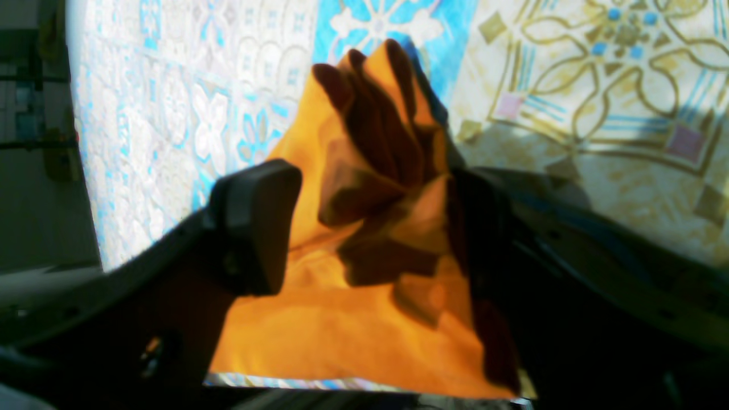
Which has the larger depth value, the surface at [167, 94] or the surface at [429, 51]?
The surface at [167, 94], it's more distant.

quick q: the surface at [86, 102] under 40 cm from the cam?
nope

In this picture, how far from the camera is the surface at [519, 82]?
It's 10.0 cm away.

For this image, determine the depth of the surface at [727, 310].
Maybe 7.5 cm.

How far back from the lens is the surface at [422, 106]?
10.7 cm, roughly.

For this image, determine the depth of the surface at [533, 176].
10.1 cm.

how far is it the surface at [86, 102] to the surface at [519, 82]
Just about 93.2 cm.

